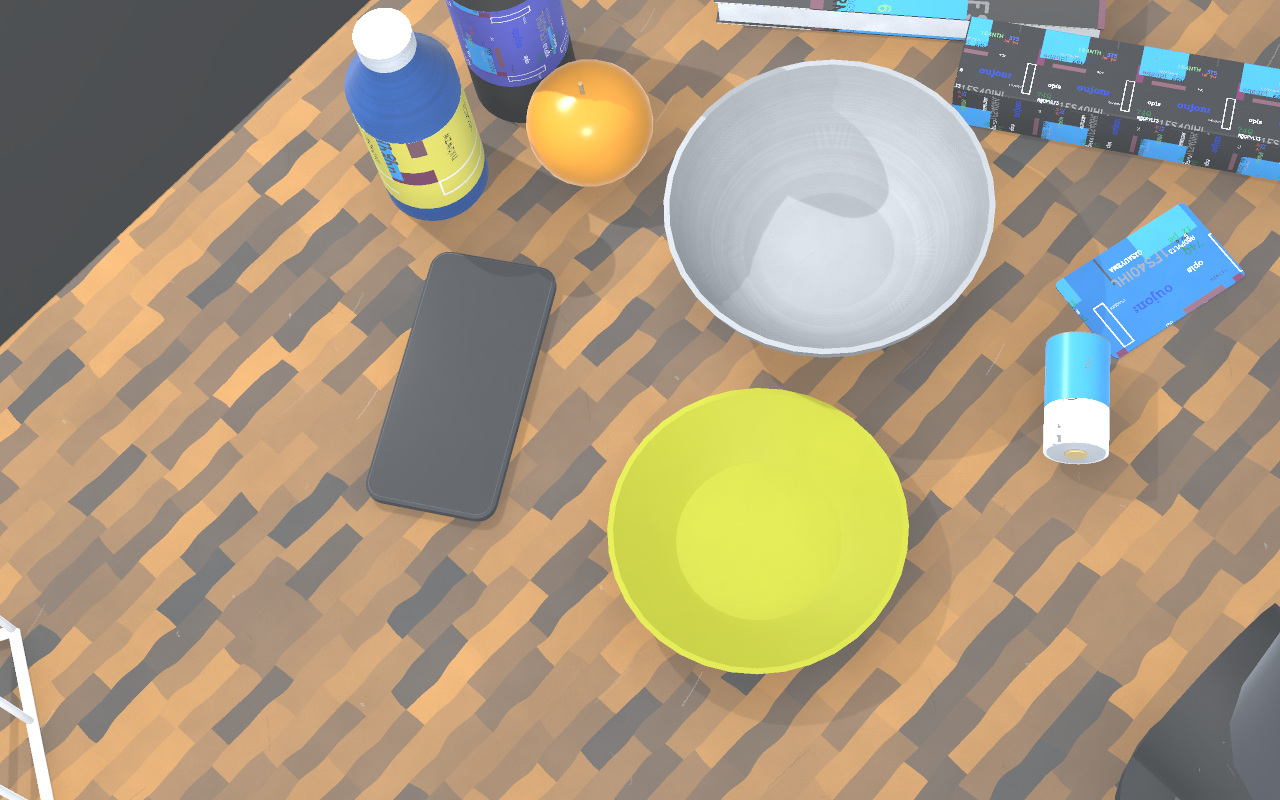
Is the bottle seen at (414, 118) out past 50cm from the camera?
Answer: yes
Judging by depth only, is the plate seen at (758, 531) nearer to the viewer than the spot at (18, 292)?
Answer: yes
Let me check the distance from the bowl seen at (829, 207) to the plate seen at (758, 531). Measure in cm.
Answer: 19cm
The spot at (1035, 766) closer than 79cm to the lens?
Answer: no
